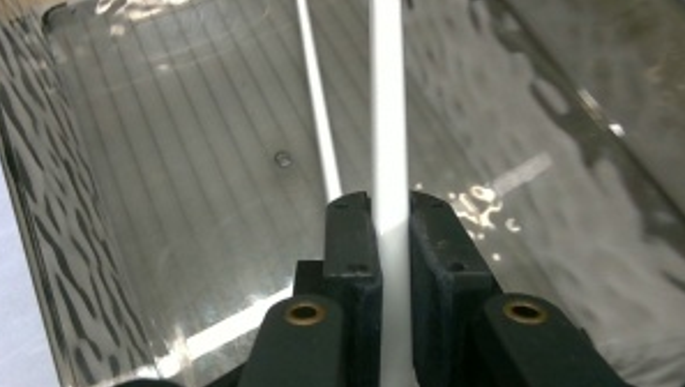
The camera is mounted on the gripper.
the point at (206, 63) depth value - 23.6 cm
camera depth of the point at (670, 118) - 18.0 cm
farther target (the point at (109, 291), the point at (610, 63)) - the point at (610, 63)
